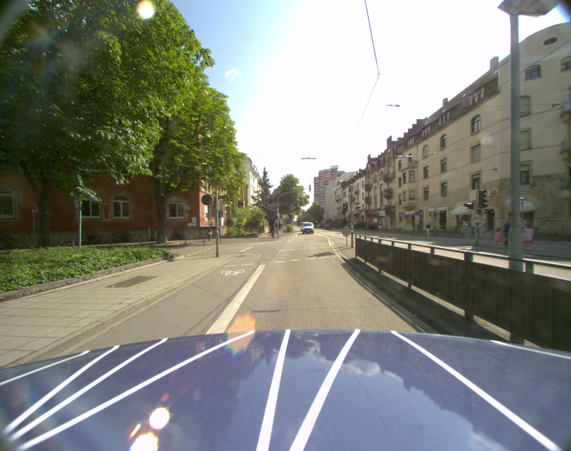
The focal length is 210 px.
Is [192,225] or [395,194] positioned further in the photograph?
[395,194]

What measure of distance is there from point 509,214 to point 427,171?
14.7 m

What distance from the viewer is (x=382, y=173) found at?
48.4 m

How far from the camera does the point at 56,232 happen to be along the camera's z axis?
16.1 metres

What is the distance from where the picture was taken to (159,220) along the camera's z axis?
17395 mm

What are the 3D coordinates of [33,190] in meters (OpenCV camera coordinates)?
(-15.89, -2.19, 13.23)

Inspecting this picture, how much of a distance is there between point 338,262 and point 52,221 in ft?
70.5

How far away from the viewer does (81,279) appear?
5699mm

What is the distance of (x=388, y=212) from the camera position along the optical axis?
44.0m

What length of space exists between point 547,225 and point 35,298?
34518 mm

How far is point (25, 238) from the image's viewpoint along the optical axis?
15.0 metres

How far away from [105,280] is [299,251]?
354 inches

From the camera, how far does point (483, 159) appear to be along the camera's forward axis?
23.1 meters

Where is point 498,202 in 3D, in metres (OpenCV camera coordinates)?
(22.72, -2.47, 21.46)

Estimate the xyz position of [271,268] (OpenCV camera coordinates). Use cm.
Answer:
(-56, 173, 823)

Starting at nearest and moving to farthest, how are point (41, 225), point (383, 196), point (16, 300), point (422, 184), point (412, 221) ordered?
point (16, 300)
point (41, 225)
point (422, 184)
point (412, 221)
point (383, 196)

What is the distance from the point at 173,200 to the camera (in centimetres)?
2095

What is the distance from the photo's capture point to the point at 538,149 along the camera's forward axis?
19934 mm

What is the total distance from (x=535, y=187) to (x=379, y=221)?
38.6 m

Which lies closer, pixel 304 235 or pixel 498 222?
pixel 498 222

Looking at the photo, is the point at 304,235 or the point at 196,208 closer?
the point at 196,208

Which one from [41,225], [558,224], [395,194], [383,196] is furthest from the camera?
[383,196]

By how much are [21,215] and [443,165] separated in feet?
148
